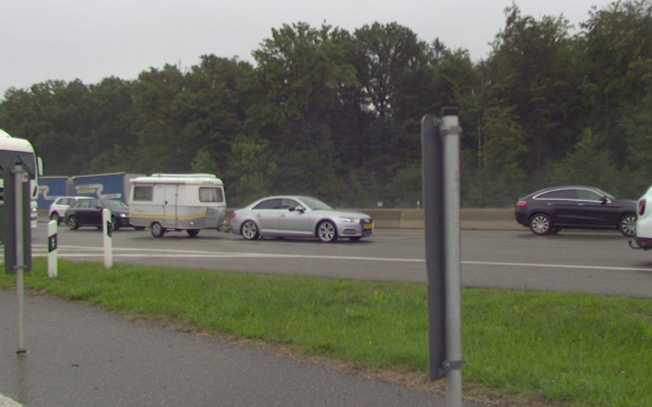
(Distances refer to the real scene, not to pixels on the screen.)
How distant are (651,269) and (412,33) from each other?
934 centimetres

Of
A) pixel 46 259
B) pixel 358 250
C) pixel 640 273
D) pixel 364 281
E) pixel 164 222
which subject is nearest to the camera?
pixel 364 281

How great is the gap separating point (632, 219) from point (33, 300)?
940cm

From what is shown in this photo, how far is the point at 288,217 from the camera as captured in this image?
19338 mm

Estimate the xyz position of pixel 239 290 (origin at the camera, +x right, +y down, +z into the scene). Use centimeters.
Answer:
(-118, 116, 903)

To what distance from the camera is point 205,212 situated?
890 inches

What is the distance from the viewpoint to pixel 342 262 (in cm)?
1223

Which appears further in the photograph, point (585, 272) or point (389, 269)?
point (389, 269)

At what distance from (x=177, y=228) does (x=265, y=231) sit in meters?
3.96

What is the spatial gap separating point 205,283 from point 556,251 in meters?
8.60

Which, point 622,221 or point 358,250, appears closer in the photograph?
point 622,221

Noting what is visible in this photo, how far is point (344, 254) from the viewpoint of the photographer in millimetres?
14653

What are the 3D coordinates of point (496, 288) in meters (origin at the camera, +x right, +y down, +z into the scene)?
(2.04, 0.99, 7.83)

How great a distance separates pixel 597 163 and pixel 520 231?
5088 centimetres

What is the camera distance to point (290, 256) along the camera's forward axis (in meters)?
13.9

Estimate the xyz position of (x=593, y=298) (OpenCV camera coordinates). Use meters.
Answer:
(2.89, 0.99, 7.06)

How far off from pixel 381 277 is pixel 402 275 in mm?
476

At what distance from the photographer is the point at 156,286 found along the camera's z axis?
9646 mm

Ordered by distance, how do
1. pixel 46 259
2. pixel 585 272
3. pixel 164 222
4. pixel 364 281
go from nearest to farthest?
pixel 364 281
pixel 585 272
pixel 46 259
pixel 164 222

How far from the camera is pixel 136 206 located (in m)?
22.6

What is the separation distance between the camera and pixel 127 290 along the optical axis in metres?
9.40

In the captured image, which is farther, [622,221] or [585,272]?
[622,221]

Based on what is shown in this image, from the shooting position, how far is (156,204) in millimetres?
22126
